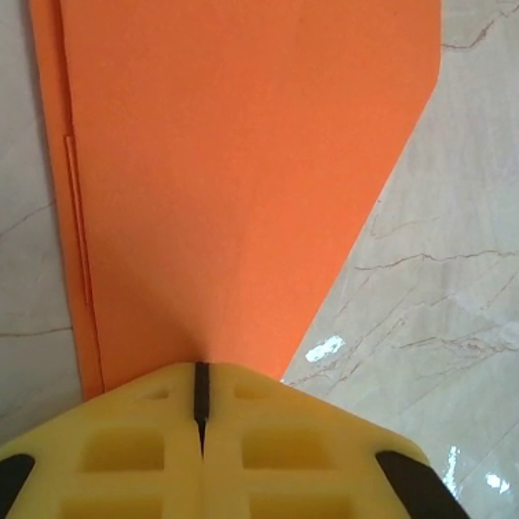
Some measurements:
pre-approach fingertip alignment for the orange paper seen at [237, 13] (cm; count left and down as positive) = [-1, -6]
axial distance tip to the orange paper seen at [237, 13] (cm) = 2
